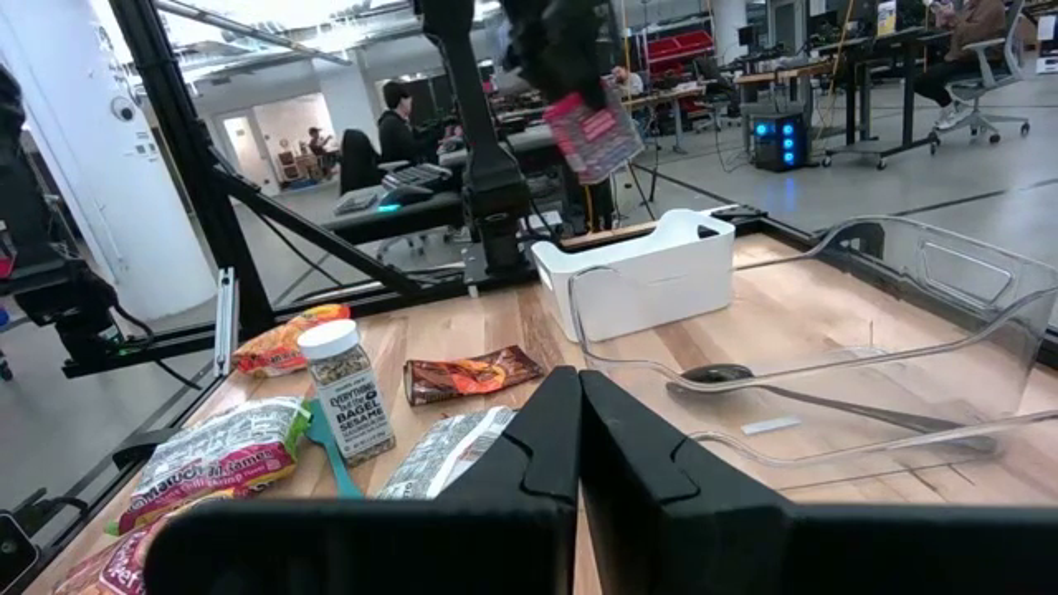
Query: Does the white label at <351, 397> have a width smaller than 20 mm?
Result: nope
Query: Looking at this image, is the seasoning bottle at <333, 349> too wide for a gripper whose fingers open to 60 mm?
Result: nope
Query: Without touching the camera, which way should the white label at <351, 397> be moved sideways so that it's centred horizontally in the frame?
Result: right
